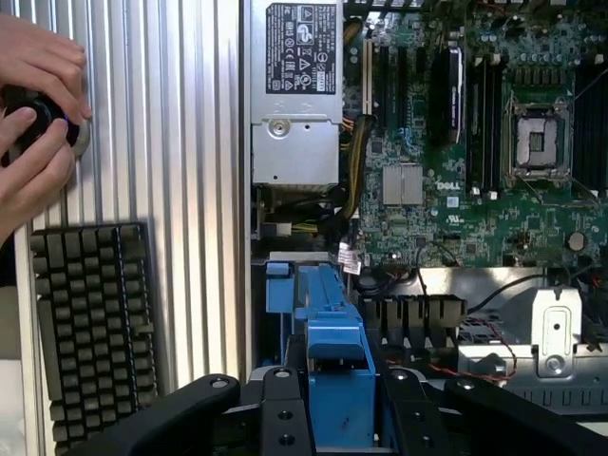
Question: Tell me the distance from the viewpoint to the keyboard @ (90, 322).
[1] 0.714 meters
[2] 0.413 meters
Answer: 2

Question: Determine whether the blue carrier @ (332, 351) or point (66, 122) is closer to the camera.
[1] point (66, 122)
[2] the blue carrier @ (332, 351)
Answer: 2

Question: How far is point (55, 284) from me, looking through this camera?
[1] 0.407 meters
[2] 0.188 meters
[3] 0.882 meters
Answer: 1

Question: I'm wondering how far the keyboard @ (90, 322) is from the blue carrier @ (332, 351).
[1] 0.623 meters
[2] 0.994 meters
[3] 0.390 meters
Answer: 3

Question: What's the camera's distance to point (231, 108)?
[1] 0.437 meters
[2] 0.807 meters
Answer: 1

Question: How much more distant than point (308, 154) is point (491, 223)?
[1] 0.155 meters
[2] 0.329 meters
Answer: 1

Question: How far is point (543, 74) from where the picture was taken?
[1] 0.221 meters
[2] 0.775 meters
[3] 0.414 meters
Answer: 3

